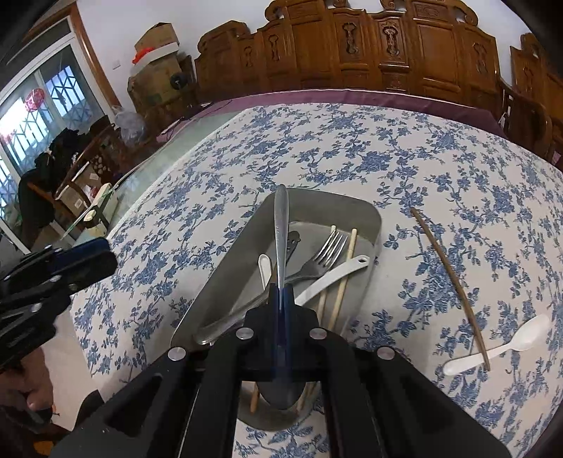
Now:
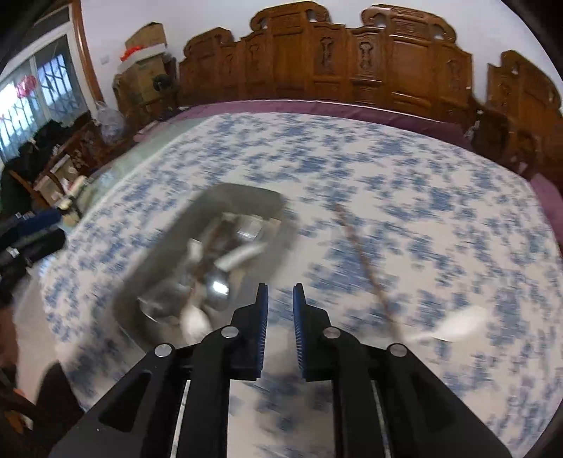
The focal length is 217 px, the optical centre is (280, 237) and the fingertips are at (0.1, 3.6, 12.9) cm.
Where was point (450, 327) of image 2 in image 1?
[521, 336]
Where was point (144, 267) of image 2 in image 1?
[205, 292]
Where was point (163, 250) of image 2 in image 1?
[226, 270]
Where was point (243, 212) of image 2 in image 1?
[314, 221]
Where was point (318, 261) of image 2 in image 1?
[410, 278]
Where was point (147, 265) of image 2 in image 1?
[208, 290]
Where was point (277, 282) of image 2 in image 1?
[371, 305]
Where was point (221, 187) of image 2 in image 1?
[289, 193]
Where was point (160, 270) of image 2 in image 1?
[226, 296]
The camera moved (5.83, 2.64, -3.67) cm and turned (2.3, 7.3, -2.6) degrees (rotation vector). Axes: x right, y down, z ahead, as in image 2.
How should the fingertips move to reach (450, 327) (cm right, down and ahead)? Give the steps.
Same point in image 1: (521, 336)
Lens distortion: too large to triangulate
Estimated depth ≈ 15.7 cm
Right of the camera ≈ 17.5 cm
Down from the camera ≈ 9.2 cm
Offset = (right, down, depth) − fingertips = (17.5, 9.2, 15.7) − (0.1, 3.6, 12.9) = (17.4, 5.6, 2.8) cm
If I closed now, would that point be between the fingertips? no
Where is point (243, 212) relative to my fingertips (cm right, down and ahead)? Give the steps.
Same point in image 1: (314, 221)
Lens distortion: small
With the camera's turn undone = (314, 221) rotated by (-2.3, -7.3, 2.6) degrees = (287, 231)
Shift in x = 287 − 243 = 44 px
Pixels from centre = 287 − 280 = 7 px
Depth = (focal length × move right − pixels from centre × move ahead) ÷ shift = (217 × 5.83 − 7 × (-3.67)) ÷ 44 = (1265.11 − (-25.69)) ÷ 44 = 1290.8 ÷ 44 = 29.3 cm
Right of the camera = (x − centre x) × depth ÷ focal length = (243 − 280) × 29.3 ÷ 217 = -5.0 cm
Down from the camera = (y − centre y) × depth ÷ focal length = (212 − 237) × 29.3 ÷ 217 = -3.4 cm
Offset = (right, down, depth) − fingertips = (-5.0, -3.4, 29.3) − (0.1, 3.6, 12.9) = (-5.1, -7.0, 16.4) cm
If I closed now, would that point be between the fingertips? no
